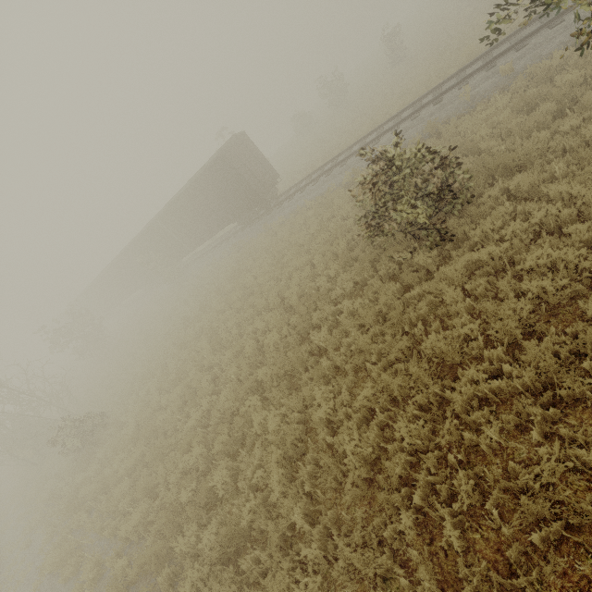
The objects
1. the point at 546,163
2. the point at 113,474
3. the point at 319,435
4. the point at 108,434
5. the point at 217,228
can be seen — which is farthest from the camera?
the point at 217,228

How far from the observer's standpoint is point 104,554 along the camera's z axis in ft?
28.0

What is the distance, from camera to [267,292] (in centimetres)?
1288

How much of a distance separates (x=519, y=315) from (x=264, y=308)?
28.6 ft

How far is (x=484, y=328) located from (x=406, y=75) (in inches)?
987

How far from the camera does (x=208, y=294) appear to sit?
1884 centimetres

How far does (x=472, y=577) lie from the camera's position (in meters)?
3.57

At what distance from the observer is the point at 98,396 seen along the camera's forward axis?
1950 centimetres

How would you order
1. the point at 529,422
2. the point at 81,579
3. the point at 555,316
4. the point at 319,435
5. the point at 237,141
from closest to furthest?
the point at 529,422 < the point at 555,316 < the point at 319,435 < the point at 81,579 < the point at 237,141

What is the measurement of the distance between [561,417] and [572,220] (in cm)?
395

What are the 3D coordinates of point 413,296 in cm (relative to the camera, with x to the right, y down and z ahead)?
(289, 1, 731)

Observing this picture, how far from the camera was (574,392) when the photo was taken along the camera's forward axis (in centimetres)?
409

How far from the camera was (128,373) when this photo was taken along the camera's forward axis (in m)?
18.5

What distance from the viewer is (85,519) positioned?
1013cm

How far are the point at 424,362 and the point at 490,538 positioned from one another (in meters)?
2.49

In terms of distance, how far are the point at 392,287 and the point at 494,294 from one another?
2.23 metres

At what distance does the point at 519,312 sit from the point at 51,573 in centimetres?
1509

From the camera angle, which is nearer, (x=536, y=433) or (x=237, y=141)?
(x=536, y=433)

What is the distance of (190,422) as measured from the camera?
9594mm

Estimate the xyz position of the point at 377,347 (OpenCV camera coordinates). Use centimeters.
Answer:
(186, 117, 672)

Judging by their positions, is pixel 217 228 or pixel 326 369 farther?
pixel 217 228

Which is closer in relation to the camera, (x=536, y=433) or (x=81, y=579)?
(x=536, y=433)
